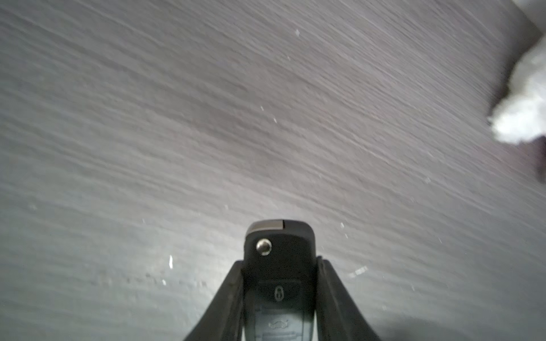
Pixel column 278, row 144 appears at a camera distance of 17.0 cm.
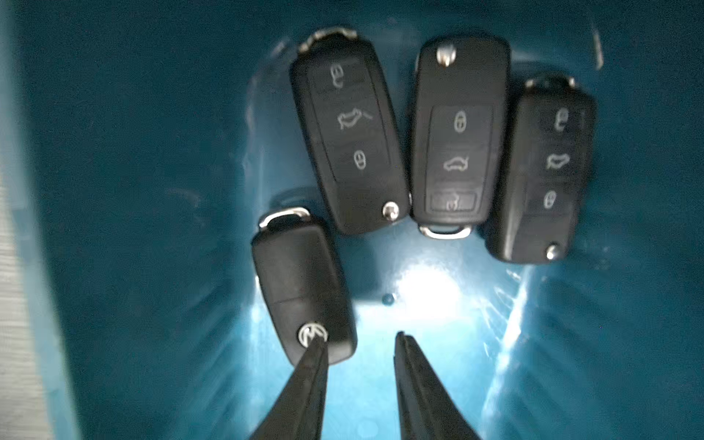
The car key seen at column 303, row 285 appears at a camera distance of 9.3 cm.
